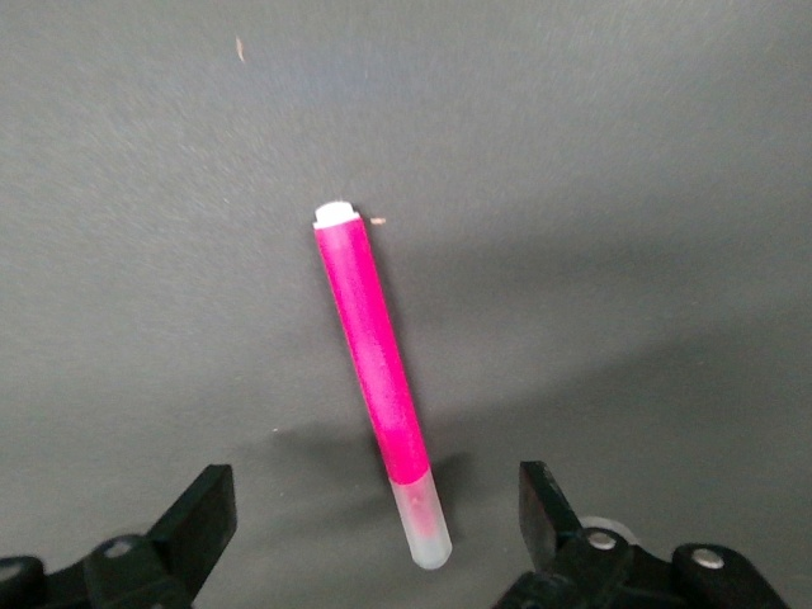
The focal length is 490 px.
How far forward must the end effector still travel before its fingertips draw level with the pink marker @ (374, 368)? Estimated 0.9 centimeters.
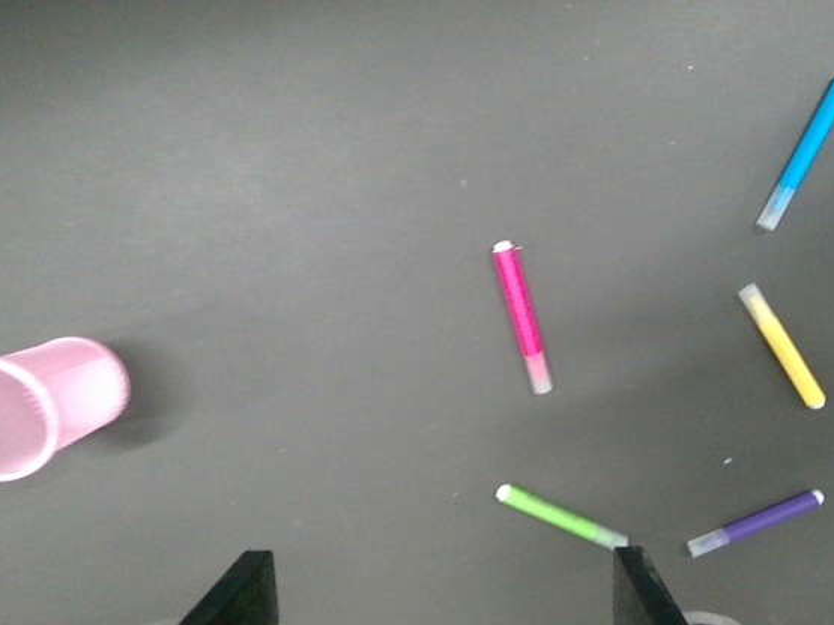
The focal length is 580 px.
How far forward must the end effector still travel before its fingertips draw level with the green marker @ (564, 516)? Estimated 36.4 centimeters.
